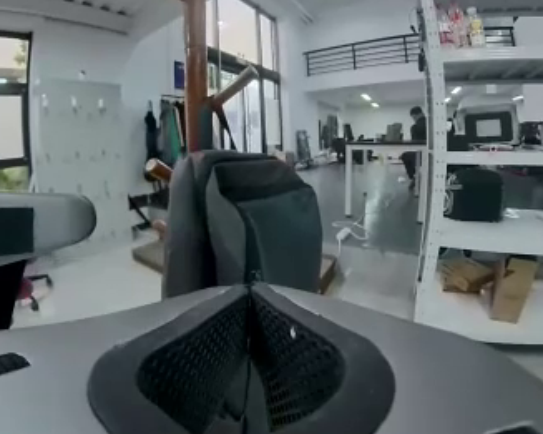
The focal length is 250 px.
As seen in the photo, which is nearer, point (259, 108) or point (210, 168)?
point (210, 168)

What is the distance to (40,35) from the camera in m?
1.583

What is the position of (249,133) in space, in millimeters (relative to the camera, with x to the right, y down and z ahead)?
(-479, -1886, 5468)

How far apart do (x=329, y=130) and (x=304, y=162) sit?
1.853 meters

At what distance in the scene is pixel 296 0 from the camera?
4943 millimetres

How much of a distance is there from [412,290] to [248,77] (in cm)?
187.3

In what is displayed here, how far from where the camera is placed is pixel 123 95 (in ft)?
8.490

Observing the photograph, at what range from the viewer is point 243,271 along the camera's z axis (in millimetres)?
201

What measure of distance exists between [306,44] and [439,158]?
717.1 centimetres

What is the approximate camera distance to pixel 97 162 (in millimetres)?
2149

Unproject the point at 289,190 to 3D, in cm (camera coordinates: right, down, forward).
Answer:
(2.5, -3.5, 33.5)

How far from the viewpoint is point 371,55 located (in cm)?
549.9

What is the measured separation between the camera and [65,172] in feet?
6.227

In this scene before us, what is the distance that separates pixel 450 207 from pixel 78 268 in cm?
284.7

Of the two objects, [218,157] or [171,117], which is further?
[171,117]

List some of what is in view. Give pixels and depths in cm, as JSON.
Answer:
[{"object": "backpack", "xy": [238, 218], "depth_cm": 21.2}]

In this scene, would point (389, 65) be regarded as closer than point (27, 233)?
No

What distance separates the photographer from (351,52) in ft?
18.798
